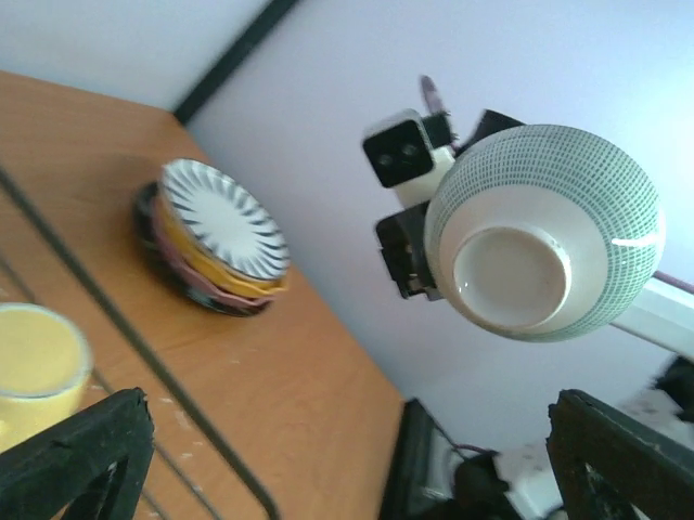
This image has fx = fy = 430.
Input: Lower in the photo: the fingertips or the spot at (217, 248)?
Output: the fingertips
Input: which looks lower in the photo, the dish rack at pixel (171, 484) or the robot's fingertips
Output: the dish rack at pixel (171, 484)
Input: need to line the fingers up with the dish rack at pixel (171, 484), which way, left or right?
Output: left
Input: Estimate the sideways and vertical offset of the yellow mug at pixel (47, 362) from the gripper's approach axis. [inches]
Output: 5.7 in to the left / 2.3 in down
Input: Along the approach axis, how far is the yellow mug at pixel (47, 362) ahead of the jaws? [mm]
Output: 90 mm
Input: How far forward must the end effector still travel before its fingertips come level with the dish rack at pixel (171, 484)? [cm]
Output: 15.8 cm
